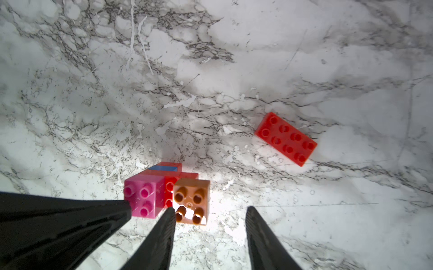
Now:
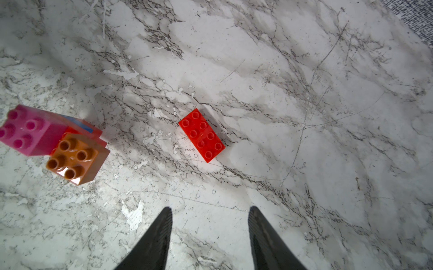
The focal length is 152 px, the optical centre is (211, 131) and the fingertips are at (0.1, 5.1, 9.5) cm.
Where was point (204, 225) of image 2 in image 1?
[312, 227]
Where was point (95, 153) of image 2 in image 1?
[205, 191]
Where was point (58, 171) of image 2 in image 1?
[187, 221]
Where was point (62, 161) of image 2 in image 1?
[183, 210]
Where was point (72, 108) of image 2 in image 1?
[151, 152]
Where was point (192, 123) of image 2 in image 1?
[272, 130]
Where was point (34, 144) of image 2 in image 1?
[154, 206]
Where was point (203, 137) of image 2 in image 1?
[289, 141]
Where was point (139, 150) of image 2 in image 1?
[222, 172]
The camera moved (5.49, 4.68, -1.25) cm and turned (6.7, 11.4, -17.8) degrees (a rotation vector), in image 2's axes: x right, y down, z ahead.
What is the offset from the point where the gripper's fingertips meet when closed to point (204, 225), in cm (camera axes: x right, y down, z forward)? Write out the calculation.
Same point in image 1: (312, 227)
Lens distortion: small
With the camera's turn undone = (312, 227) rotated by (-6.7, -11.4, 17.8) degrees = (245, 266)
Disparity in x = 245 - 204 = 41 px
Pixels from centre = 245 - 211 = 34 px
Depth = (focal length · move right - pixels from centre · move ahead) / disparity = (152 · 5.49 - 34 · (-1.25)) / 41 = (834.48 - (-42.5)) / 41 = 876.98 / 41 = 21.4 cm
Right of the camera ≈ -0.9 cm
Down from the camera ≈ 12.5 cm
From the fingertips = (right, down, depth) - fingertips = (-0.9, 12.5, 21.4) - (0.1, 5.1, 9.5) = (-1.0, 7.4, 11.9) cm
Would the fingertips close on that exact spot? no
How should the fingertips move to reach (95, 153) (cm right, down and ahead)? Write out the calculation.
Same point in image 1: (205, 191)
Lens distortion: small
With the camera's turn undone = (205, 191) rotated by (-6.7, -11.4, 17.8) degrees = (150, 205)
Disparity in x = 150 - 95 = 55 px
Pixels from centre = 150 - 211 = -61 px
Depth = (focal length · move right - pixels from centre · move ahead) / disparity = (152 · 5.49 - (-61) · (-1.25)) / 55 = (834.48 - 76.25) / 55 = 758.23 / 55 = 13.8 cm
Right of the camera = (x - centre x) · depth / focal length = (95 - 211) · 13.8 / 152 = -10.5 cm
Down from the camera = (y - centre y) · depth / focal length = (153 - 131) · 13.8 / 152 = 2.0 cm
From the fingertips = (right, down, depth) - fingertips = (-10.5, 2.0, 13.8) - (0.1, 5.1, 9.5) = (-10.6, -3.1, 4.3) cm
Would the fingertips close on that exact spot? no
